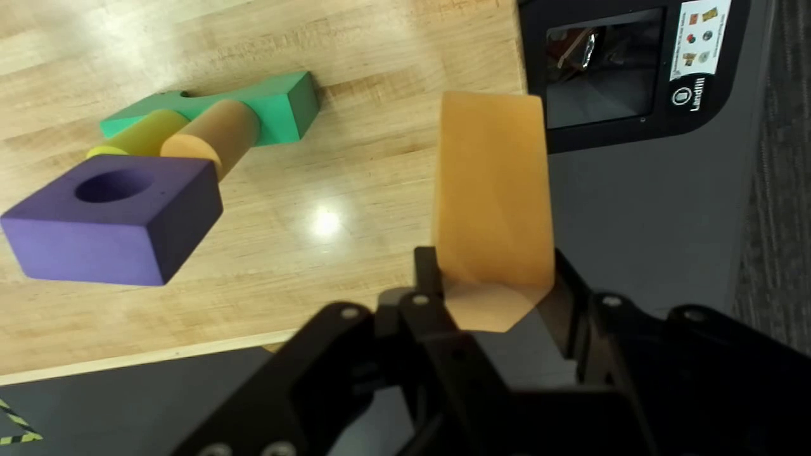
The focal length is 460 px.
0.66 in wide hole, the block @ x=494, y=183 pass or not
No
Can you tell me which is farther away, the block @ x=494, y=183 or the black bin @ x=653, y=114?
The black bin
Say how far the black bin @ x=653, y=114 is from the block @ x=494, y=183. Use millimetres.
878 mm
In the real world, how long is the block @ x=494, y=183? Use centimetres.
9.3 cm
